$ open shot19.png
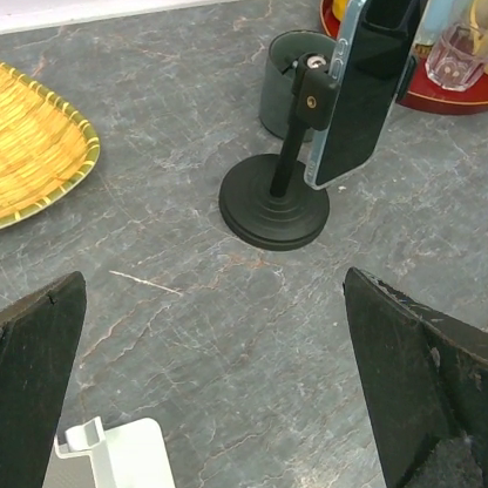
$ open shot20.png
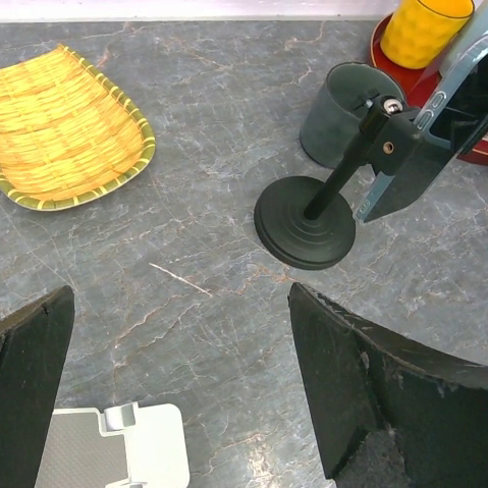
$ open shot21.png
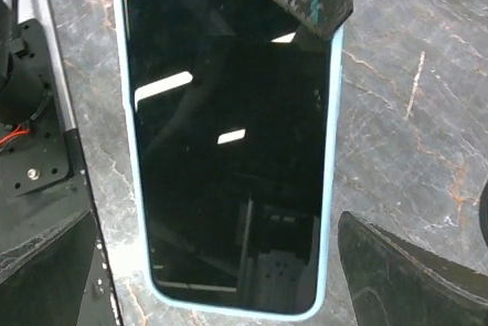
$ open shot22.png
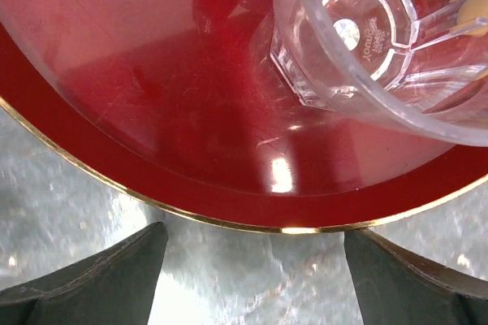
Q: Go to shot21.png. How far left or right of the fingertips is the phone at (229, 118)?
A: right: 0.5 cm
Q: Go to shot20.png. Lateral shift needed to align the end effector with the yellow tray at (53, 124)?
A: left: 14.6 cm
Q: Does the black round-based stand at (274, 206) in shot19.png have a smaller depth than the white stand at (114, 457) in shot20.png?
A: no
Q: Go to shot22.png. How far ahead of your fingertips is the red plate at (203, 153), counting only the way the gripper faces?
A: 1.2 cm
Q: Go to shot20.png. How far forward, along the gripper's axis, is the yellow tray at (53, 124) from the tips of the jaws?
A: 30.8 cm
